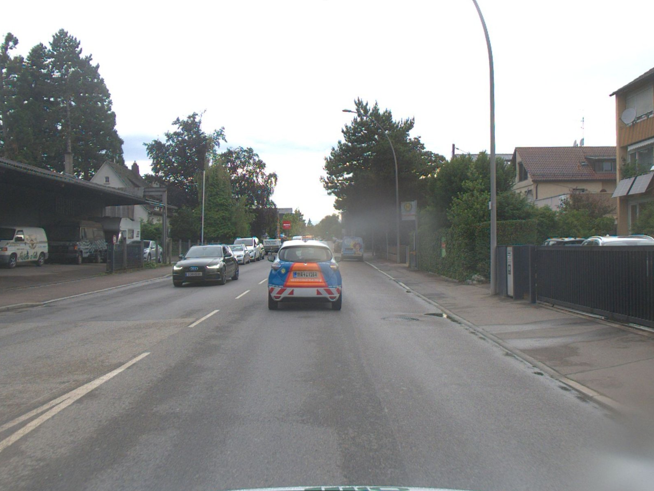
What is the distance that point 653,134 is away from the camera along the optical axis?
1298 inches

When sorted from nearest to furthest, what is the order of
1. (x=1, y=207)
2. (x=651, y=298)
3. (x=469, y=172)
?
(x=651, y=298), (x=469, y=172), (x=1, y=207)

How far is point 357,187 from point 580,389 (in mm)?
48636

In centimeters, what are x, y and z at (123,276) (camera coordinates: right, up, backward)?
(-900, -129, -2910)

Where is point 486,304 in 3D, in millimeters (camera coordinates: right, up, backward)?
(3852, -1359, -16018)

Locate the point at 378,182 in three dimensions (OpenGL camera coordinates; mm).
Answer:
(4127, 4828, -53098)

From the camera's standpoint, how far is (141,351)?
361 inches

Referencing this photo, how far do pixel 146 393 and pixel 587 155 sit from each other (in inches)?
2538

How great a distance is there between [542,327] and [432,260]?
61.7 feet

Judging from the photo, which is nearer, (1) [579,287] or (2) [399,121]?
(1) [579,287]

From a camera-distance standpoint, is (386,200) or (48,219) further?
(386,200)

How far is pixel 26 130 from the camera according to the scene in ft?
206

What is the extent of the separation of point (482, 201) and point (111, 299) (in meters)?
12.8

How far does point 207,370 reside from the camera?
308 inches

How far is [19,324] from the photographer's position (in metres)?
13.0

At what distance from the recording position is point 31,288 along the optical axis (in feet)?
70.8

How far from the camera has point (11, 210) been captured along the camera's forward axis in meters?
34.3

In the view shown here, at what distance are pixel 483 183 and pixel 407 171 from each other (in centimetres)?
2989

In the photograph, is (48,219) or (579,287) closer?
(579,287)

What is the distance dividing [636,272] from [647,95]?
1063 inches

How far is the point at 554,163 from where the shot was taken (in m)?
63.4

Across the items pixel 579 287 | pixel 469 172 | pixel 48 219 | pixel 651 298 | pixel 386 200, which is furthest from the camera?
pixel 386 200

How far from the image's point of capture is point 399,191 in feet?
177
